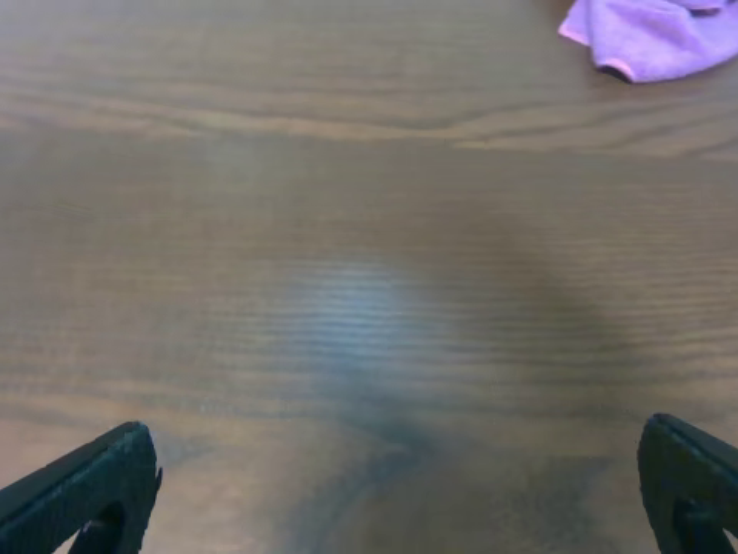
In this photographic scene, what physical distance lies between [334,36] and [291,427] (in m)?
0.281

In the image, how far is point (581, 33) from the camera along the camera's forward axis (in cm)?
36.6

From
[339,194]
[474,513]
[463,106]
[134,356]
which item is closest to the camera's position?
[474,513]

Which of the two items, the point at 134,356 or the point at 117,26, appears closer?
the point at 134,356

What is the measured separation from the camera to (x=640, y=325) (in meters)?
0.228

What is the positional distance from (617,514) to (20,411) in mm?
234

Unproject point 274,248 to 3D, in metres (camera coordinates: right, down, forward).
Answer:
(-0.046, -0.014, 0.249)

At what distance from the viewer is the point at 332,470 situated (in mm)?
190

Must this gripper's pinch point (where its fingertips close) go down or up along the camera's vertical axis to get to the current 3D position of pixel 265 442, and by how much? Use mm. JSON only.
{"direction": "down", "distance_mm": 30}

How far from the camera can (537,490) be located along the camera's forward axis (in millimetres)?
186

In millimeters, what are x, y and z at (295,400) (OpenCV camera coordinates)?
(-30, 50, 205)

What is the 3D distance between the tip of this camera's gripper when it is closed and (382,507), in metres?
0.101

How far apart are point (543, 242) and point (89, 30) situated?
1.121 feet

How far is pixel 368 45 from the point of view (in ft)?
1.155

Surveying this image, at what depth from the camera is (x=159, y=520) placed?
179 millimetres

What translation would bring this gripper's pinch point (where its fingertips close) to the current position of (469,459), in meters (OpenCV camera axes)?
(0.036, 0.036, 0.098)

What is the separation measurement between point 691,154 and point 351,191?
0.210 m

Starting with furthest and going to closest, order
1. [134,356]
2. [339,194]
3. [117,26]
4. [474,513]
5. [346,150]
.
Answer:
[117,26], [346,150], [339,194], [134,356], [474,513]

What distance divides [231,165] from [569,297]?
0.193m

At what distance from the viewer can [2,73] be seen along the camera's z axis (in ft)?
1.059

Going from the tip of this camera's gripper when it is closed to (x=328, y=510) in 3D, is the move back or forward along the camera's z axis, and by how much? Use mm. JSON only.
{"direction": "forward", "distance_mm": 87}

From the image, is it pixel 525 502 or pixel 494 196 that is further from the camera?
pixel 494 196

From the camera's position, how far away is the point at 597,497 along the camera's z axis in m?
0.185

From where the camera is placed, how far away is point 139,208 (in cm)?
26.2

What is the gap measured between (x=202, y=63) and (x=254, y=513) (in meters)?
0.283

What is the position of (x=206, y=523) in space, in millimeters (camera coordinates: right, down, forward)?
(-57, 88, 179)
